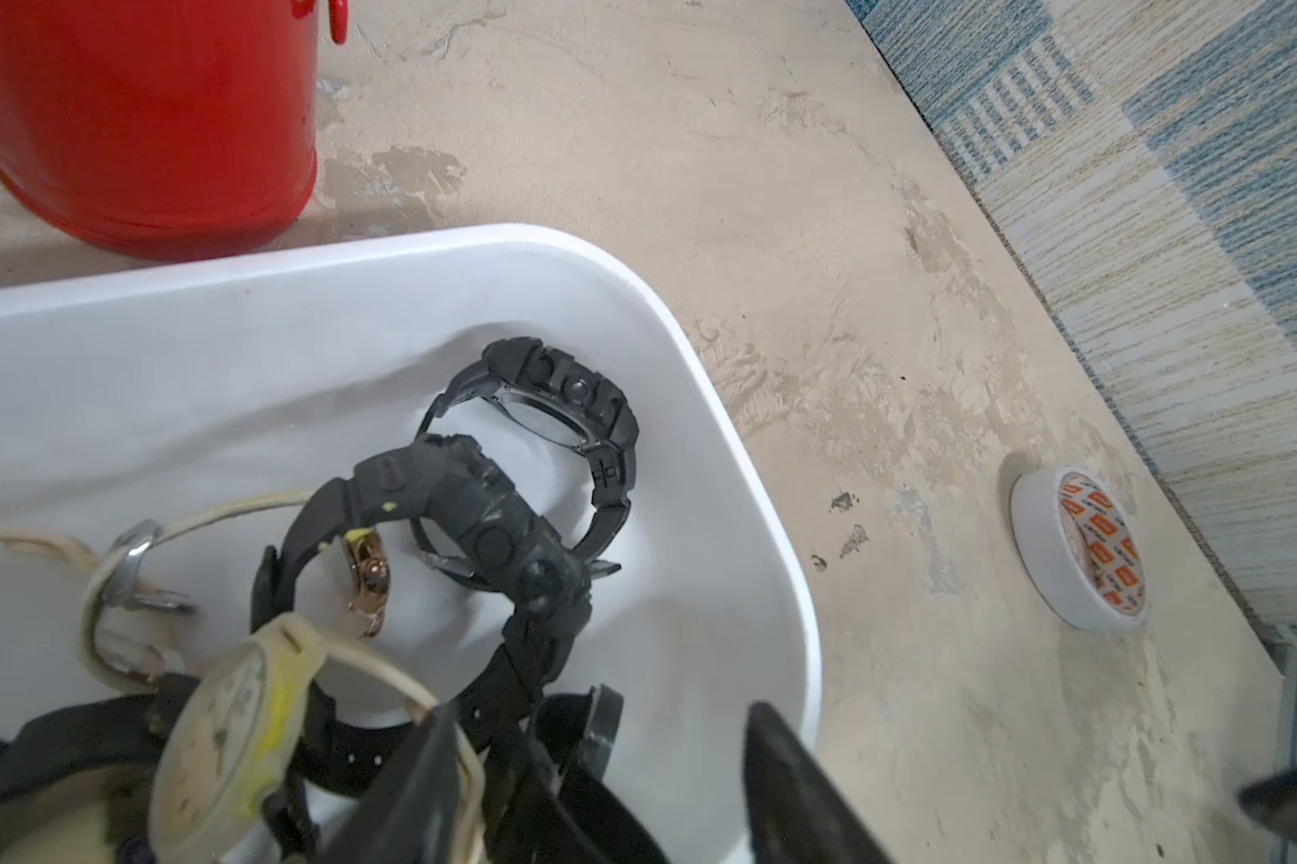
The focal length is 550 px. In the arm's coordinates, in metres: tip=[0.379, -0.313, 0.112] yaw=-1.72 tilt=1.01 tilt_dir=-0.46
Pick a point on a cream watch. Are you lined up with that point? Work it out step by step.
Cream watch: pixel (226, 738)
Where the gripper would land if lowered vertically: (475, 722)
Gap right in the image ≈ -0.058 m
Gap up in the image ≈ -0.001 m
Image right, in the arm's axes = (cos(yaw), sin(yaw)) = (cos(-1.72), sin(-1.72)) = (-0.149, -0.989)
Image up, in the arm's axes = (-sin(yaw), cos(yaw)) = (0.989, -0.149)
Move = gap right × image right + gap up × image up = -0.058 × (-0.149, -0.989) + (-0.001) × (0.989, -0.149) = (0.008, 0.058) m
New position = tip + move = (0.379, -0.313) + (0.008, 0.058) = (0.387, -0.255) m
Length of the move = √(0.008² + 0.058²) = 0.059 m
Lined up (within 0.02 m)? 0.059 ≥ 0.02, so no
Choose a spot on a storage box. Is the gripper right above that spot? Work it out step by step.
Storage box: pixel (181, 345)
Where the gripper would land if lowered vertically: (475, 722)
Gap right in the image ≈ -0.087 m
Gap up in the image ≈ 0.072 m
Image right, in the arm's axes = (cos(yaw), sin(yaw)) = (cos(-1.72), sin(-1.72)) = (-0.149, -0.989)
Image up, in the arm's axes = (-sin(yaw), cos(yaw)) = (0.989, -0.149)
Move = gap right × image right + gap up × image up = -0.087 × (-0.149, -0.989) + 0.072 × (0.989, -0.149) = (0.084, 0.075) m
New position = tip + move = (0.379, -0.313) + (0.084, 0.075) = (0.463, -0.238) m
Length of the move = √(0.084² + 0.075²) = 0.113 m
Lined up (within 0.02 m)? 0.113 ≥ 0.02, so no
